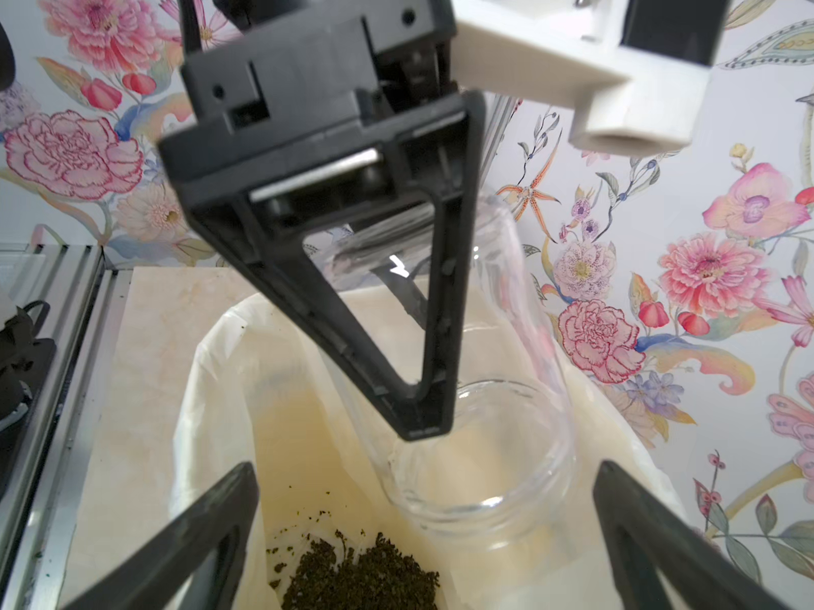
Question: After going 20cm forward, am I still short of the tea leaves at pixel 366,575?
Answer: No.

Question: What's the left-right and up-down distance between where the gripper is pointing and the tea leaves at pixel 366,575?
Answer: Left: 6.3cm, down: 32.0cm.

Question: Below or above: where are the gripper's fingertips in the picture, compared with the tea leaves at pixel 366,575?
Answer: Above.

